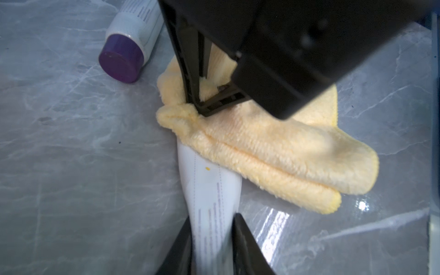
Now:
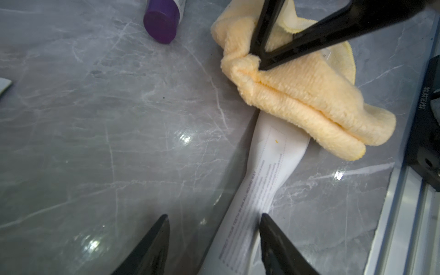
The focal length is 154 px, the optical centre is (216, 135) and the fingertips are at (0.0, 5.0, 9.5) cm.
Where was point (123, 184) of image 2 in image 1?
[45, 264]
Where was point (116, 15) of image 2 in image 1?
[82, 60]
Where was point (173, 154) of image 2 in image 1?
[122, 216]
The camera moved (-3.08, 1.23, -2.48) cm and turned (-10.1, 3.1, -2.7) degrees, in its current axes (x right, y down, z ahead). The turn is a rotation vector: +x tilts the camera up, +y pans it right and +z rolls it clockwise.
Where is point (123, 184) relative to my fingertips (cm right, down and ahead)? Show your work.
Same point in image 1: (45, 264)
Lens distortion: small
With the camera's turn undone = (45, 264) rotated by (10.1, -3.1, 2.7) degrees = (42, 222)
Disparity in x = 42 - 123 = -81 px
Pixels from centre = 42 - 216 = -174 px
Depth = (focal length × move right - pixels from centre × move ahead) / disparity = (154 × (-3.08) - (-174) × (-2.48)) / (-81) = (-474.32 - 431.52) / (-81) = -905.84 / (-81) = 11.2 cm
Right of the camera ≈ -6.8 cm
Down from the camera ≈ 3.3 cm
From the fingertips = (right, down, depth) - fingertips = (-6.8, 3.3, 11.2) - (0.0, 5.0, 9.5) = (-6.8, -1.7, 1.7) cm
Between the fingers? no
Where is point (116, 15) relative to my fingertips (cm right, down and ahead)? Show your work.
Same point in image 1: (82, 60)
Lens distortion: small
With the camera's turn undone = (82, 60) rotated by (10.1, -3.1, 2.7) degrees = (54, 9)
Disparity in x = 54 - 116 = -62 px
Pixels from centre = 54 - 216 = -162 px
Depth = (focal length × move right - pixels from centre × move ahead) / disparity = (154 × (-3.08) - (-162) × (-2.48)) / (-62) = (-474.32 - 401.76) / (-62) = -876.08 / (-62) = 14.1 cm
Right of the camera ≈ -9.2 cm
Down from the camera ≈ -10.3 cm
From the fingertips = (right, down, depth) - fingertips = (-9.2, -10.3, 14.1) - (0.0, 5.0, 9.5) = (-9.2, -15.3, 4.6) cm
Between the fingers? no
